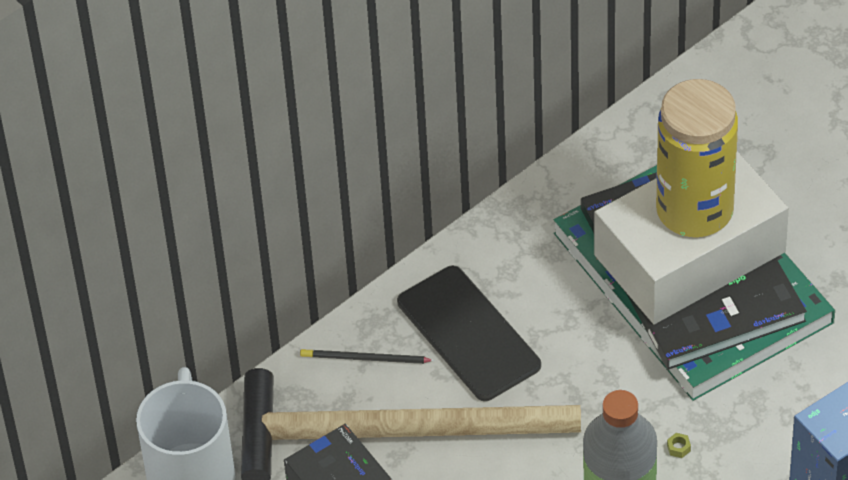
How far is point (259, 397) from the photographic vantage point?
10.619 feet

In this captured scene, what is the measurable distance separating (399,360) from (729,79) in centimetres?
45.6

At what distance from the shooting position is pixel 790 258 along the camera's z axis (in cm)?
334.1

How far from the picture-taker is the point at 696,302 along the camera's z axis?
326.7 centimetres

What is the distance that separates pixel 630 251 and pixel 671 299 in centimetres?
6.0

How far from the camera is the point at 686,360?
324.6cm

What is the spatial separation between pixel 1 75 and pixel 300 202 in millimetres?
522

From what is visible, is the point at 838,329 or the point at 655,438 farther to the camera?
the point at 838,329

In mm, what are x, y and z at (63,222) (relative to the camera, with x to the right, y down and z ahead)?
(-322, -16, 3215)

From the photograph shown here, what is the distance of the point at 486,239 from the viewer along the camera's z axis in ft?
11.051

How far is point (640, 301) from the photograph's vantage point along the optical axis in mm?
3256

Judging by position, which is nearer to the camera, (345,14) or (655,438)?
(655,438)

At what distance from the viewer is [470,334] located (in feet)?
10.802

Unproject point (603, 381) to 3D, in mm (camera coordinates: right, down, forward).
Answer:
(163, 128, 3265)

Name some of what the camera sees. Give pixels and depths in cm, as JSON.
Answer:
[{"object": "pen", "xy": [364, 356], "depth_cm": 328.4}, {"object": "hammer", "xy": [380, 422], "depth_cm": 321.8}]

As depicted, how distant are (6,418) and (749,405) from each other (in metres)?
0.688

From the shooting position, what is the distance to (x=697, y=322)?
3.254 m
